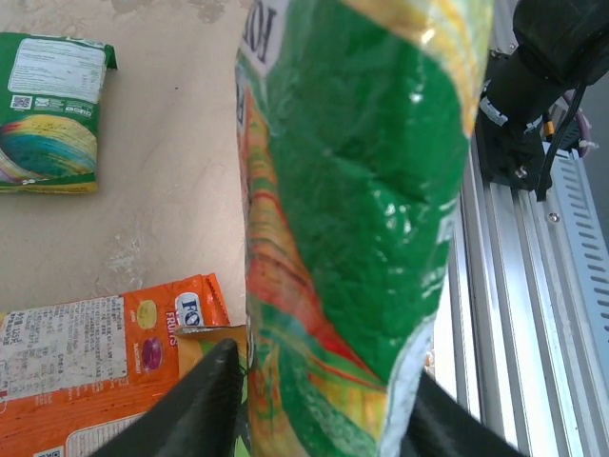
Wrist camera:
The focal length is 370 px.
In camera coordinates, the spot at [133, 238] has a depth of 26 centimetres.
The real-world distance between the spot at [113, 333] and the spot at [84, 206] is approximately 11 centimetres.
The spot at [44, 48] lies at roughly 29 centimetres from the camera.
